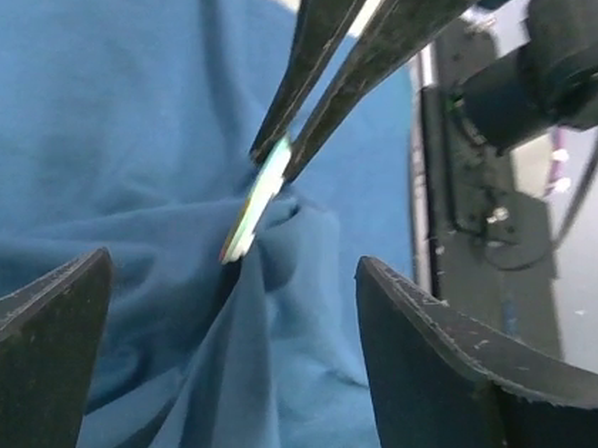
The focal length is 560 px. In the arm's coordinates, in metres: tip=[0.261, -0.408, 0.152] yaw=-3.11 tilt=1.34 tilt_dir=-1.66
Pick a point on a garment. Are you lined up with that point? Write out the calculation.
Garment: at (33, 97)
Spot straight below the gripper: (144, 325)
Offset right in the image ≈ -0.056 m
Offset up in the image ≈ 0.116 m
Image right, in the arm's axes = (cos(yaw), sin(yaw)) = (cos(-3.11), sin(-3.11)) = (-1.000, -0.032)
Image up, in the arm's axes = (-sin(yaw), cos(yaw)) = (0.032, -1.000)
Move = offset right * image right + offset up * image up = -0.056 * (-1.000, -0.032) + 0.116 * (0.032, -1.000) = (0.060, -0.114) m
Goal = tip + move = (0.261, -0.408) + (0.060, -0.114) = (0.321, -0.522) m
Length of the move = sqrt(0.060^2 + (-0.114)^2) = 0.129 m
Lined up (within 0.02 m)? 0.129 >= 0.02, so no
